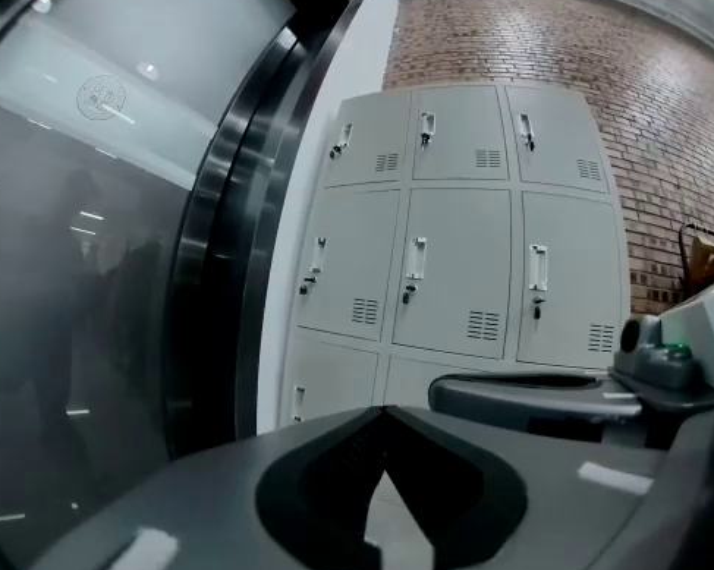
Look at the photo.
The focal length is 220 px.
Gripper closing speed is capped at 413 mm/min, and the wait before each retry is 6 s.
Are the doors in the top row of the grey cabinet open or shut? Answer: All the doors in the top row are shut.
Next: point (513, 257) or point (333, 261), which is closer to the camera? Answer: point (513, 257)
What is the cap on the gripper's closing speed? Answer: 413 mm/min
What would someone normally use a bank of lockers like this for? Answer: They are used to store personal belongings securely.
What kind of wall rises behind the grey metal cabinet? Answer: a brick wall
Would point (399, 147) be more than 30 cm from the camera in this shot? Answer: yes
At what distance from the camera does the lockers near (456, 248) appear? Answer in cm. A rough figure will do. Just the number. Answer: 50
